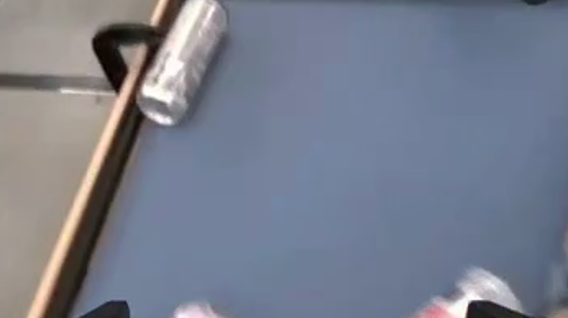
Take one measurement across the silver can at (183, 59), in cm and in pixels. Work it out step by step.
True size ≈ 6.1 cm
Opposite edges: (159, 47), (206, 71)
Apparent size = √((206 - 159)² + (71 - 47)²) = 53 px
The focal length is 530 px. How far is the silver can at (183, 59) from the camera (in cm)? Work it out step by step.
Distance = focal length · true size / apparent size = 530 · 6.1 / 53 = 61.0 cm
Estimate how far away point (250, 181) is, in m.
0.57
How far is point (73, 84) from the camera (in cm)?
176.2
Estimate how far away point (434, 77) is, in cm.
59.6
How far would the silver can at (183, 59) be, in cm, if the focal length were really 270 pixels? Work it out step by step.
Distance = focal length · true size / apparent size = 270 · 6.1 / 53 = 31.1 cm
